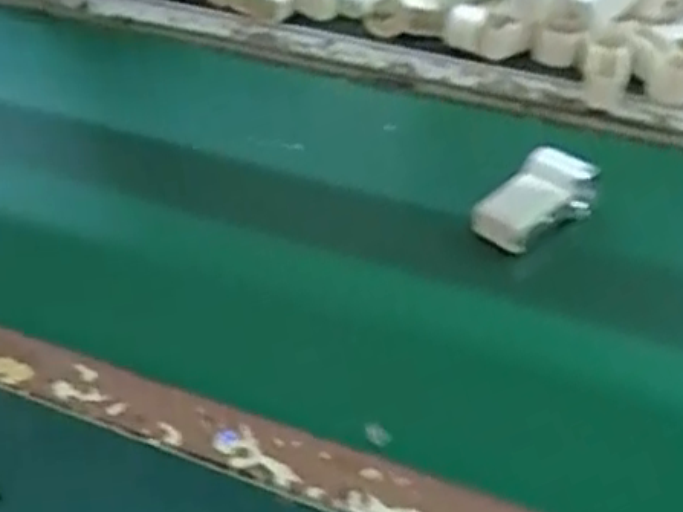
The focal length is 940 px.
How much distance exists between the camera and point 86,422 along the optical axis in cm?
54.0

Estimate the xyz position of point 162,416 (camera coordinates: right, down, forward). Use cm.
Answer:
(-10.4, 9.4, 54.1)

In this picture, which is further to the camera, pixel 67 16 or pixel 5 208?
pixel 67 16

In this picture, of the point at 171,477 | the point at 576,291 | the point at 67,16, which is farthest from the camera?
the point at 67,16

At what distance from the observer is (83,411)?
1.791 feet

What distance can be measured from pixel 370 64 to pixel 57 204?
0.310 meters

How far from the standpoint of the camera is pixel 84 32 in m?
1.027

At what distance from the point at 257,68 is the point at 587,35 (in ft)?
1.037

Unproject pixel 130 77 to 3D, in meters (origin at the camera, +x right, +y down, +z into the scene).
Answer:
(-0.240, -0.204, 1.059)

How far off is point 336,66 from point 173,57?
0.606ft

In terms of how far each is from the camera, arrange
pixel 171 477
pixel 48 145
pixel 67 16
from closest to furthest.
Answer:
pixel 171 477
pixel 48 145
pixel 67 16

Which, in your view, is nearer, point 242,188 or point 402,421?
point 402,421

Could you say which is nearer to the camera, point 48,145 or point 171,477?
point 171,477

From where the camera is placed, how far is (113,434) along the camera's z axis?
532 millimetres

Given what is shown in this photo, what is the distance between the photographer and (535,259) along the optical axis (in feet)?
2.216

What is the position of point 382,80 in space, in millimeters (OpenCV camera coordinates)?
(37, -162, 872)

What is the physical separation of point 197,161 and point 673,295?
405 mm

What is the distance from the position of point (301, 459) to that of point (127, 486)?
0.317 ft

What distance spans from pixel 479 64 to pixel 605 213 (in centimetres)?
21.4

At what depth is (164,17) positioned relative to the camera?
1.010 m

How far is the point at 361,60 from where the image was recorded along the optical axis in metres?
0.879

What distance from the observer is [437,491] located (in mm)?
499

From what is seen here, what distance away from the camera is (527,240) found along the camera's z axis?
67.0 cm
